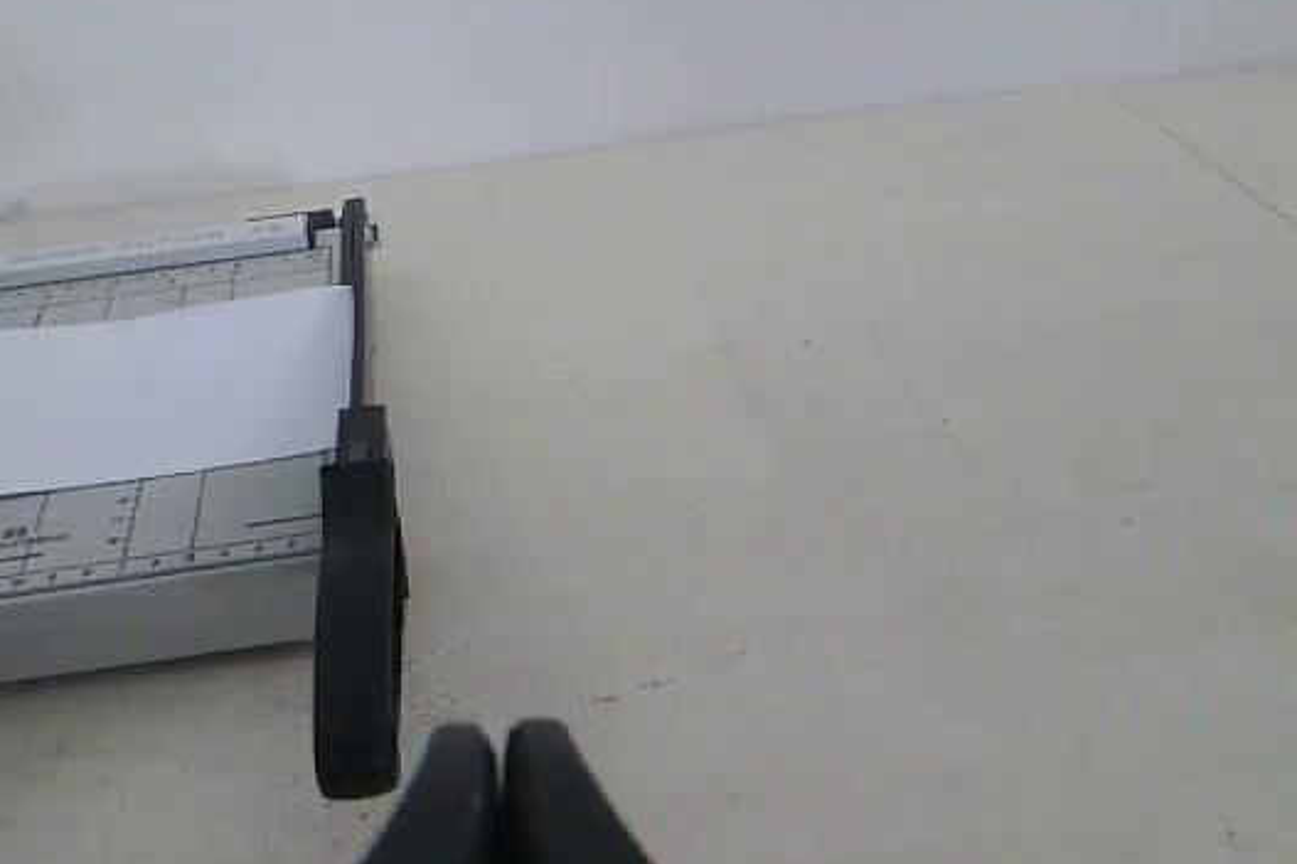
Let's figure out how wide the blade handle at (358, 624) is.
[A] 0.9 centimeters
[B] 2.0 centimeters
[B]
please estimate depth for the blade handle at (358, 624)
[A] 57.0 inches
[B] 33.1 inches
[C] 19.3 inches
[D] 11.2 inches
[D]
